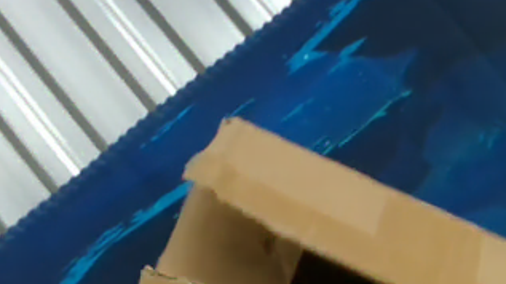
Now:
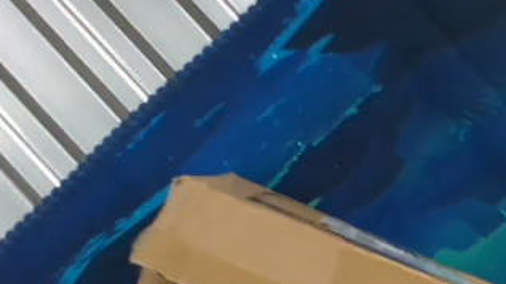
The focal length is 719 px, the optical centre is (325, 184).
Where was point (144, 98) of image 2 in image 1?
[172, 91]
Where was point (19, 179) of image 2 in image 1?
[37, 167]
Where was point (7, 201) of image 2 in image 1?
[22, 189]
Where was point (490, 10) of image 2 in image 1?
out of view
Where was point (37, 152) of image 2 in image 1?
[59, 140]
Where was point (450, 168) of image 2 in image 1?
[478, 175]
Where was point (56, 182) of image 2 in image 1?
[75, 171]
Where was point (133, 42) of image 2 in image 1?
[165, 36]
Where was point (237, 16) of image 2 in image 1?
[270, 17]
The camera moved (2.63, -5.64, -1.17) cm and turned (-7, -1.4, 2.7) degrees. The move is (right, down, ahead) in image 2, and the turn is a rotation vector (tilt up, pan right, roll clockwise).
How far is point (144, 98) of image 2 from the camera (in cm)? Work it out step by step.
Match in image 1: (172, 91)
Lens distortion: small
With the camera's turn undone = (172, 91) rotated by (7, 1.4, -2.7) degrees = (181, 8)
Disparity in y = 8 - 98 = -90 px
Pixels from centre = 8 - 184 = -176 px
Depth = (focal length × move down - pixels from centre × move ahead) / disparity = (719 × (-5.64) - (-176) × (-1.17)) / (-90) = (-4055.16 - 205.92) / (-90) = -4261.08 / (-90) = 47.3 cm
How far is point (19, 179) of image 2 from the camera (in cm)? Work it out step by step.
Match in image 1: (37, 167)
Lens distortion: small
With the camera's turn undone = (37, 167) rotated by (7, 1.4, -2.7) degrees = (52, 92)
Disparity in y = 92 - 179 = -87 px
Pixels from centre = 92 - 184 = -92 px
Depth = (focal length × move down - pixels from centre × move ahead) / disparity = (719 × (-5.64) - (-92) × (-1.17)) / (-87) = (-4055.16 - 107.64) / (-87) = -4162.8 / (-87) = 47.8 cm
